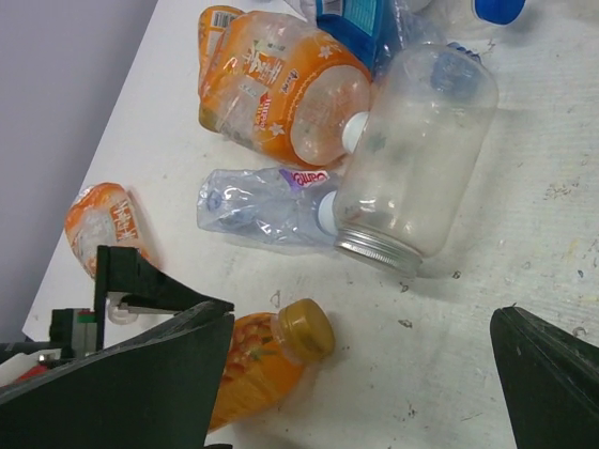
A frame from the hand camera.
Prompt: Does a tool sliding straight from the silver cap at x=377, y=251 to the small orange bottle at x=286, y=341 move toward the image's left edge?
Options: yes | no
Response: yes

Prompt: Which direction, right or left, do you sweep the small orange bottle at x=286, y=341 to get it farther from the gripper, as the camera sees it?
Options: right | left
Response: left

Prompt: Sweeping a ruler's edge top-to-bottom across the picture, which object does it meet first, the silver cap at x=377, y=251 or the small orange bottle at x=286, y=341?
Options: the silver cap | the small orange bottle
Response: the silver cap

